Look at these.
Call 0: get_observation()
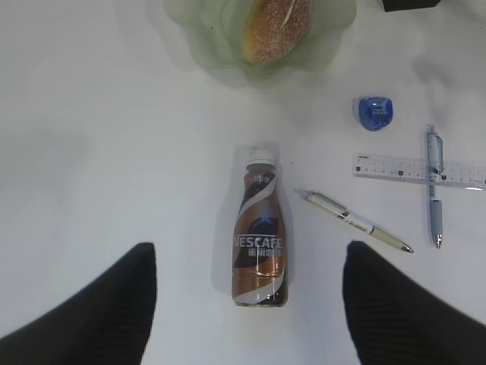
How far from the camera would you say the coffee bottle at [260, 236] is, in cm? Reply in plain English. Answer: Measured from the camera, the coffee bottle at [260, 236] is 37.5cm away.
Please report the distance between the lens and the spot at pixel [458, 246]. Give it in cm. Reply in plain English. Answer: The depth of the spot at pixel [458, 246] is 44.3cm.
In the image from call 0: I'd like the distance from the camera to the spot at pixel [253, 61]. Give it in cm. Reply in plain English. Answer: The z-distance from the camera to the spot at pixel [253, 61] is 44.0cm.
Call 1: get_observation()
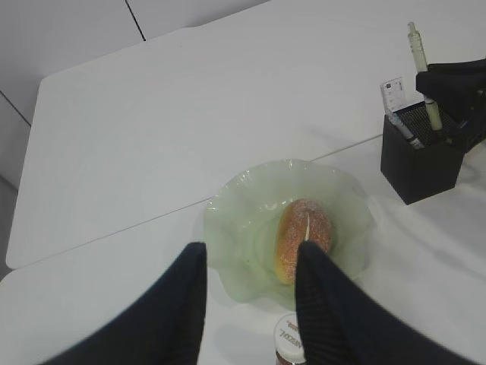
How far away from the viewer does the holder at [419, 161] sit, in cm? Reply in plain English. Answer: The depth of the holder at [419, 161] is 44.7cm.
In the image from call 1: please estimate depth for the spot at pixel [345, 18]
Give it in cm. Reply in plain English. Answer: The range from the camera to the spot at pixel [345, 18] is 85.7cm.
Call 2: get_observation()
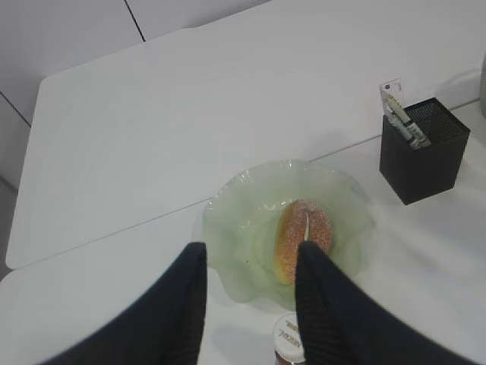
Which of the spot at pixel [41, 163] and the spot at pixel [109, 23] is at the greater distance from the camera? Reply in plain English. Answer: Comparing how far the spot at pixel [41, 163] and the spot at pixel [109, 23] are from the camera, the farther is the spot at pixel [109, 23].
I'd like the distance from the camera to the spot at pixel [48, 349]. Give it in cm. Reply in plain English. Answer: The distance from the camera to the spot at pixel [48, 349] comes out to 49.5cm.
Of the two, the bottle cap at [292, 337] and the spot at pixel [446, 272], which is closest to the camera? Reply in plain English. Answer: Of the bottle cap at [292, 337] and the spot at pixel [446, 272], the camera is closer to the bottle cap at [292, 337].
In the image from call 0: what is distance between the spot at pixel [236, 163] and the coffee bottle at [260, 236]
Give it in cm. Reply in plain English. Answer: The Euclidean distance from the spot at pixel [236, 163] to the coffee bottle at [260, 236] measures 10.5cm.
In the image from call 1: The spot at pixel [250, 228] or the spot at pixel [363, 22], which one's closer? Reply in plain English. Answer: Of the spot at pixel [363, 22] and the spot at pixel [250, 228], nearest the camera position is the spot at pixel [250, 228].
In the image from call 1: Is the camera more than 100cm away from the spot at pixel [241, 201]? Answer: No
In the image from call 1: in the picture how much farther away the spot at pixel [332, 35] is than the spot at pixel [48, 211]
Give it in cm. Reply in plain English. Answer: The spot at pixel [332, 35] is farther from the camera than the spot at pixel [48, 211] by 15.8cm.
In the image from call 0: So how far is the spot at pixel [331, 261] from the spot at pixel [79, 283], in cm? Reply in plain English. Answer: The straight-line distance between the spot at pixel [331, 261] and the spot at pixel [79, 283] is 28.1cm.
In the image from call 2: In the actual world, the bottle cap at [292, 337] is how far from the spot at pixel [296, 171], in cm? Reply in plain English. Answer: The direct distance between the bottle cap at [292, 337] and the spot at pixel [296, 171] works out to 29.5cm.
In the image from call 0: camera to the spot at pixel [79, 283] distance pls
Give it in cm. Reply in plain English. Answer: The spot at pixel [79, 283] has a depth from the camera of 41.1cm.
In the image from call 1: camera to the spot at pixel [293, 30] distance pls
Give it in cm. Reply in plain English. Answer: The spot at pixel [293, 30] is at a depth of 87.8cm.
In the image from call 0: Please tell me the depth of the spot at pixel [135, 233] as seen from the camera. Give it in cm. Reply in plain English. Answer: Measured from the camera, the spot at pixel [135, 233] is 42.3cm away.
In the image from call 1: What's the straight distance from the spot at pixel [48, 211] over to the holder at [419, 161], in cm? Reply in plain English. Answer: The real-world distance between the spot at pixel [48, 211] and the holder at [419, 161] is approximately 60.3cm.
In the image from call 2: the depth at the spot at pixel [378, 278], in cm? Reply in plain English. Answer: The spot at pixel [378, 278] lies at roughly 45.5cm from the camera.
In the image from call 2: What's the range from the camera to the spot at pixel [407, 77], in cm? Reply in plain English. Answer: The spot at pixel [407, 77] has a depth from the camera of 68.1cm.
